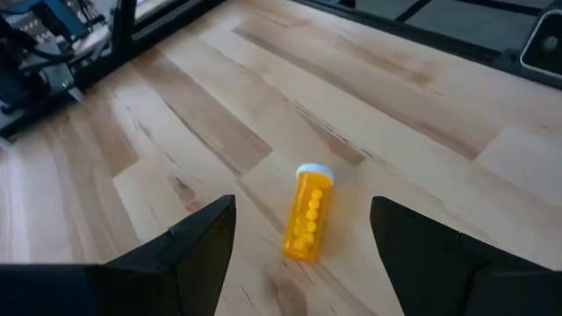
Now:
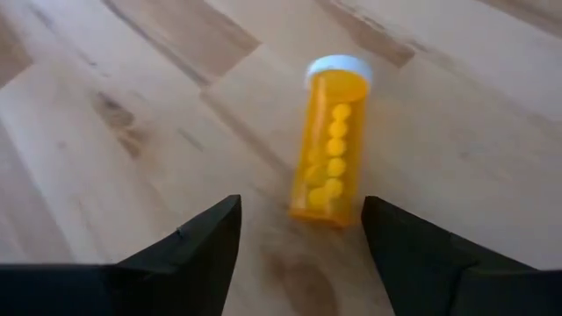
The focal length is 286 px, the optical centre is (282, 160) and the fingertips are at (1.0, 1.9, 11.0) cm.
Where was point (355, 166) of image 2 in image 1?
[321, 227]
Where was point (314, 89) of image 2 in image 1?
[300, 181]
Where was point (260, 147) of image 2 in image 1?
[269, 213]
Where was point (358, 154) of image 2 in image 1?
[324, 219]
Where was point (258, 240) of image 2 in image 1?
[262, 269]
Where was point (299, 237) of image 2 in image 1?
[286, 268]
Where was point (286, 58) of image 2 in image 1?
[288, 159]
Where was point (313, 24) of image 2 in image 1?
[306, 138]
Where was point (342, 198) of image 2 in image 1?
[313, 246]
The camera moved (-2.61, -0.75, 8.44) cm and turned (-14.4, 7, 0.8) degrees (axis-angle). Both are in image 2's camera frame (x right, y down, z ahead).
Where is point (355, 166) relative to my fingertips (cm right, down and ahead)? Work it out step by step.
In image 1: (321, 227)
Lens distortion: small
With the camera's turn undone = (321, 227) rotated by (14.4, -7, -0.8) degrees = (285, 153)
Shift in x = 285 - 355 = -70 px
Pixels from centre = 285 - 282 = 3 px
Depth = (focal length · move right - pixels from centre · move ahead) / shift = (286 · (-2.61) - 3 · 8.44) / (-70) = (-746.46 - 25.32) / (-70) = -771.78 / (-70) = 11.0 cm
Right of the camera = (x - centre x) · depth / focal length = (355 - 282) · 11.0 / 286 = 2.8 cm
Down from the camera = (y - centre y) · depth / focal length = (166 - 160) · 11.0 / 286 = 0.2 cm
Offset = (right, down, depth) - fingertips = (2.8, 0.2, 11.0) - (1.0, 1.9, 11.0) = (1.8, -1.7, 0.0) cm
Would the fingertips close on that exact spot? maybe
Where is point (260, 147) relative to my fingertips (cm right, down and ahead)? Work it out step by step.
In image 1: (269, 213)
Lens distortion: small
With the camera's turn undone = (269, 213) rotated by (14.4, -7, -0.8) degrees = (234, 141)
Shift in x = 234 - 260 = -26 px
Pixels from centre = 234 - 282 = -48 px
Depth = (focal length · move right - pixels from centre · move ahead) / shift = (286 · (-2.61) - (-48) · 8.44) / (-26) = (-746.46 - (-405.12)) / (-26) = -341.34 / (-26) = 13.1 cm
Right of the camera = (x - centre x) · depth / focal length = (260 - 282) · 13.1 / 286 = -1.0 cm
Down from the camera = (y - centre y) · depth / focal length = (147 - 160) · 13.1 / 286 = -0.6 cm
Offset = (right, down, depth) - fingertips = (-1.0, -0.6, 13.1) - (1.0, 1.9, 11.0) = (-2.0, -2.5, 2.1) cm
Would the fingertips close on that exact spot? no
